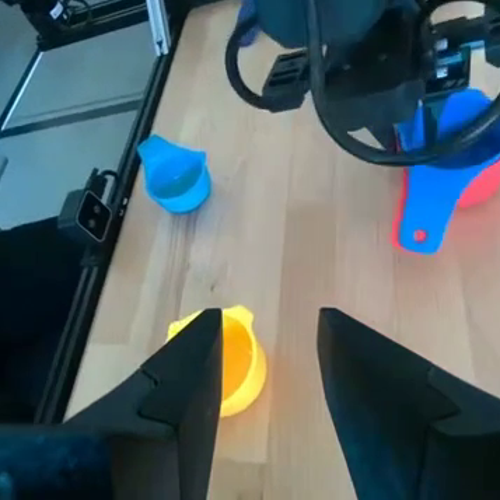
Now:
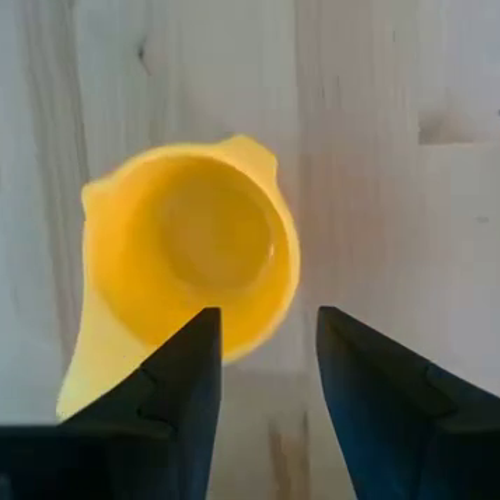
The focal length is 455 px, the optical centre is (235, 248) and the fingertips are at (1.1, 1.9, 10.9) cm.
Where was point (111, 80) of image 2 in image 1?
[196, 297]
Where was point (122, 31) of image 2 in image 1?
[206, 278]
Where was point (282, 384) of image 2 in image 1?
[249, 470]
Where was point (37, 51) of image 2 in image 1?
[166, 285]
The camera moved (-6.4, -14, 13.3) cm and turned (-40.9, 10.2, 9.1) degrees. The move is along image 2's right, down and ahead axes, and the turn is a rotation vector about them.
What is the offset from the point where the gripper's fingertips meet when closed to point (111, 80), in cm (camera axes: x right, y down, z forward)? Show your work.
In image 1: (196, 297)
Lens distortion: small
Without the rotation = (196, 297) rotated by (40.9, -10.2, -9.1) degrees = (71, -56)
Disparity in y = -56 − 80 = -136 px
Pixels from centre = -56 − 248 = -304 px
Depth = (focal length × move down − pixels from centre × move ahead) ÷ disparity = (455 × (-14) − (-304) × 13.3) ÷ (-136) = (-6370 − (-4043.2)) ÷ (-136) = -2326.8 ÷ (-136) = 17.1 cm
Right of the camera = (x − centre x) × depth ÷ focal length = (111 − 235) × 17.1 ÷ 455 = -4.7 cm
Down from the camera = (y − centre y) × depth ÷ focal length = (80 − 248) × 17.1 ÷ 455 = -6.3 cm
Offset = (right, down, depth) − fingertips = (-4.7, -6.3, 17.1) − (1.1, 1.9, 10.9) = (-5.8, -8.2, 6.2) cm
Would the fingertips close on that exact spot? no
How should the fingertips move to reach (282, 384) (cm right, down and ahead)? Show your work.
In image 1: (249, 470)
Lens distortion: small
Without the rotation = (249, 470) rotated by (40.9, -10.2, -9.1) degrees = (173, 130)
Disparity in y = 130 − 384 = -254 px
Pixels from centre = 130 − 248 = -118 px
Depth = (focal length × move down − pixels from centre × move ahead) ÷ disparity = (455 × (-14) − (-118) × 13.3) ÷ (-254) = (-6370 − (-1569.4)) ÷ (-254) = -4800.6 ÷ (-254) = 18.9 cm
Right of the camera = (x − centre x) × depth ÷ focal length = (282 − 235) × 18.9 ÷ 455 = 2.0 cm
Down from the camera = (y − centre y) × depth ÷ focal length = (384 − 248) × 18.9 ÷ 455 = 5.6 cm
Offset = (right, down, depth) − fingertips = (2.0, 5.6, 18.9) − (1.1, 1.9, 10.9) = (0.9, 3.7, 8.0) cm
Would the fingertips close on that exact spot? no
